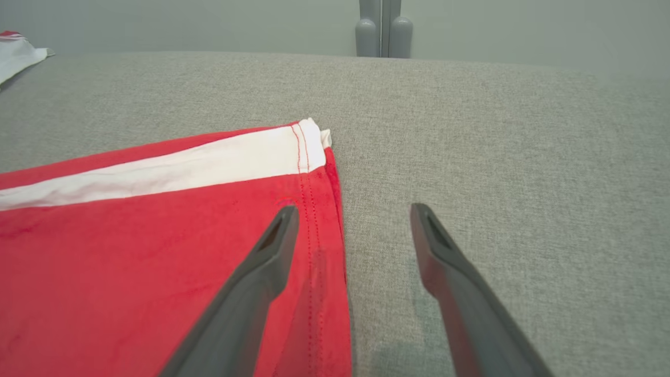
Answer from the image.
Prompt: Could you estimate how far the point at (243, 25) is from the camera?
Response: Approximately 20.5 inches.

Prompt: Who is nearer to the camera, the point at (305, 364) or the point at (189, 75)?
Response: Looks like the point at (305, 364).

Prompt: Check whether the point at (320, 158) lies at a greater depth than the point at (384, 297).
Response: Yes

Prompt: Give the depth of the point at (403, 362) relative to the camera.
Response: Maybe 4.8 inches.

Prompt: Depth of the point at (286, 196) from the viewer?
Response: 6.2 inches from the camera.

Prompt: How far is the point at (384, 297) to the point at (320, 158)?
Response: Around 3.3 inches, point to point.

